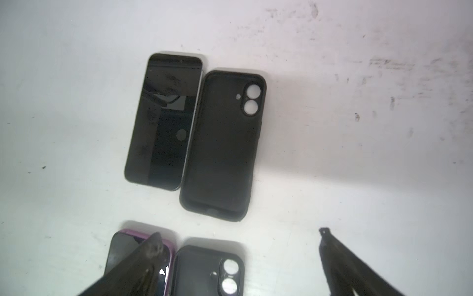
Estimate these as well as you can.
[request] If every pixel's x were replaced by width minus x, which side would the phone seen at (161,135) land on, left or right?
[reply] Right.
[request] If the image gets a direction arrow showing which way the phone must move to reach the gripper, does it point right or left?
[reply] Right.
